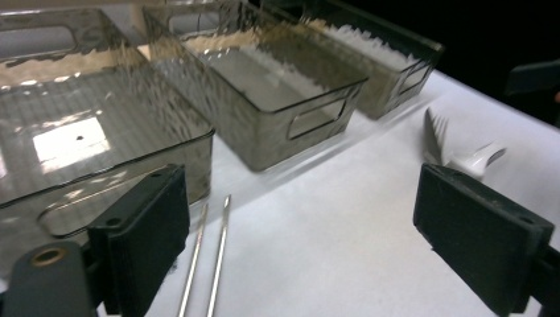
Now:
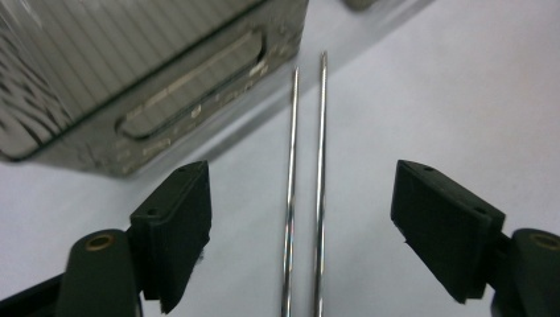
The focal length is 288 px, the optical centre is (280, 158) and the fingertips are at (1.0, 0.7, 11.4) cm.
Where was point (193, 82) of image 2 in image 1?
[112, 193]
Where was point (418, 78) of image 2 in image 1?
[298, 216]
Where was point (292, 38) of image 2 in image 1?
[202, 179]
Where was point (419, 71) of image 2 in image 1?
[299, 212]
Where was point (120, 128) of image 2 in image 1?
[42, 220]
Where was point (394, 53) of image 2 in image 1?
[281, 199]
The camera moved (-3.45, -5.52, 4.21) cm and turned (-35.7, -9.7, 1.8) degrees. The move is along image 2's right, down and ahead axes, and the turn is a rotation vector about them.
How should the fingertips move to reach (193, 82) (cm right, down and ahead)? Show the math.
Same point in image 1: (112, 193)
Lens distortion: small
Without the rotation = (112, 193) rotated by (35.7, 9.7, -1.8) degrees = (156, 10)
Shift in y = 10 - 82 = -72 px
Pixels from centre = 10 - 158 = -148 px
Depth = (focal length × move down - pixels from centre × move ahead) / shift = (288 × (-5.52) - (-148) × 4.21) / (-72) = (-1589.76 - (-623.08)) / (-72) = -966.68 / (-72) = 13.4 cm
Right of the camera = (x - centre x) × depth / focal length = (193 - 280) × 13.4 / 288 = -4.0 cm
Down from the camera = (y - centre y) × depth / focal length = (82 - 158) × 13.4 / 288 = -3.5 cm
From the fingertips = (right, down, depth) - fingertips = (-4.0, -3.5, 13.4) - (1.0, 0.7, 11.4) = (-5.0, -4.2, 2.0) cm
If I closed now, would that point be between the fingertips? no
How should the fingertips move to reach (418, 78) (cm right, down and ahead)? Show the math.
Same point in image 1: (298, 216)
Lens distortion: small
Without the rotation = (298, 216) rotated by (35.7, 9.7, -1.8) degrees = (352, 25)
Shift in x = 352 - 418 = -66 px
Pixels from centre = 352 - 280 = 72 px
Depth = (focal length × move right - pixels from centre × move ahead) / shift = (288 × (-3.45) - 72 × 4.21) / (-66) = (-993.6 - 303.12) / (-66) = -1296.72 / (-66) = 19.6 cm
Right of the camera = (x - centre x) × depth / focal length = (418 - 280) × 19.6 / 288 = 9.4 cm
Down from the camera = (y - centre y) × depth / focal length = (78 - 158) × 19.6 / 288 = -5.4 cm
From the fingertips = (right, down, depth) - fingertips = (9.4, -5.4, 19.6) - (1.0, 0.7, 11.4) = (8.4, -6.1, 8.2) cm
If I closed now, would that point be between the fingertips? no
